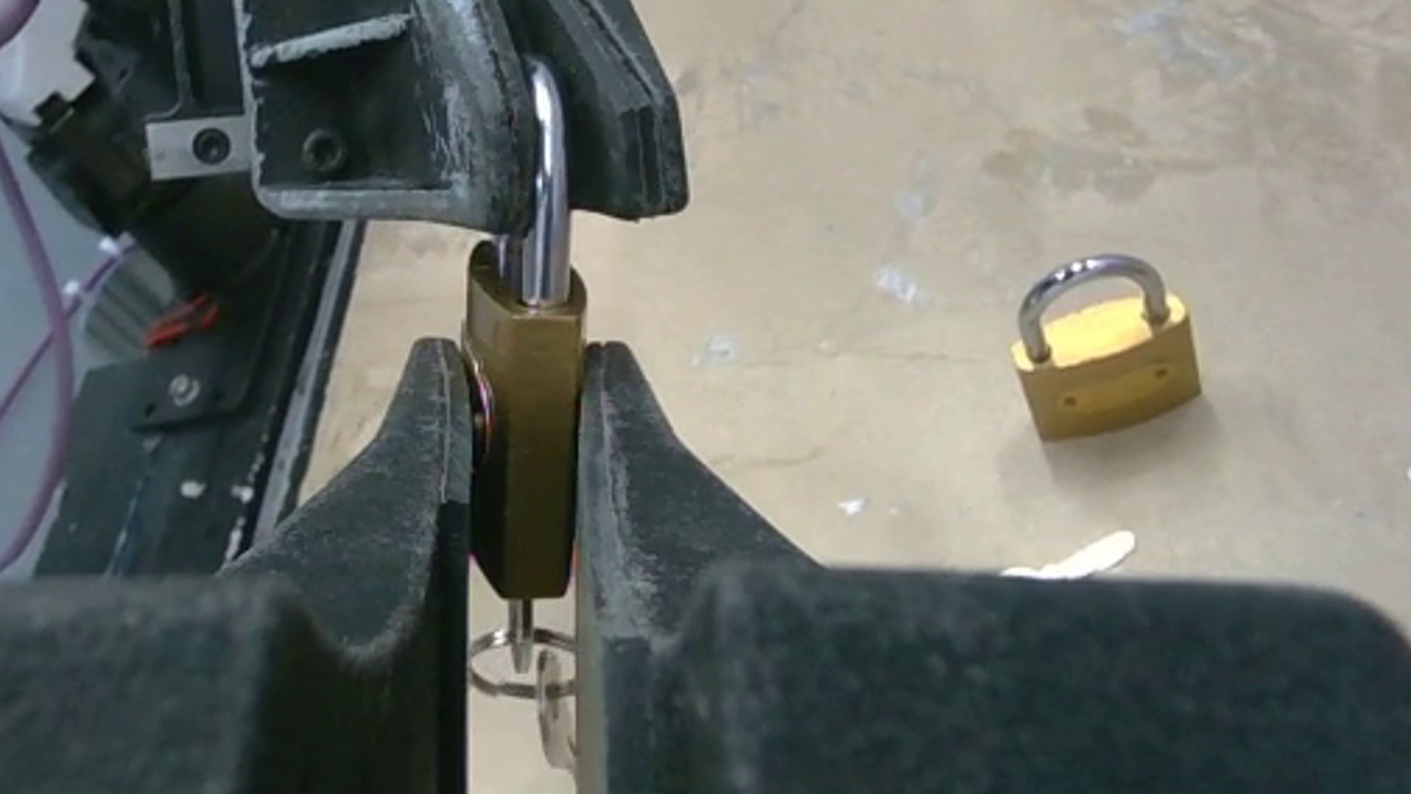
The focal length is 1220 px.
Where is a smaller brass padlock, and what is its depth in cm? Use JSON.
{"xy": [1113, 362], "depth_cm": 33.9}
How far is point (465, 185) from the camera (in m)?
0.15
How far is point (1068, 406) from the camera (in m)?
0.35
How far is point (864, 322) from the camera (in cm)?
42.7
